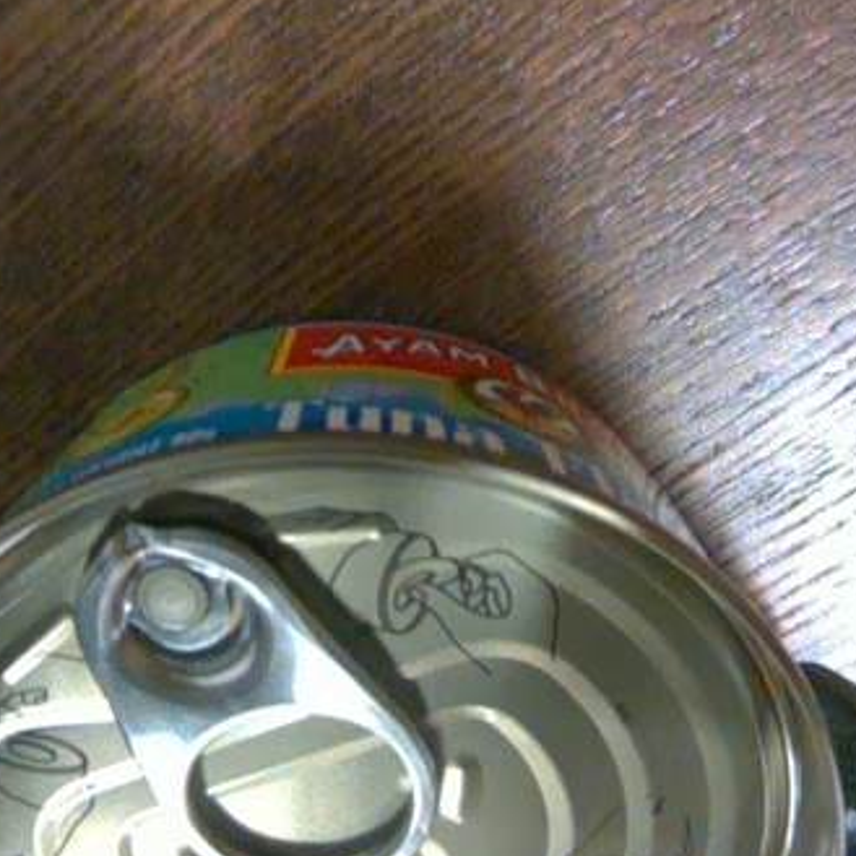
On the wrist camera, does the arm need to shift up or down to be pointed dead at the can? Up
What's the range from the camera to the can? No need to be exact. 3 inches
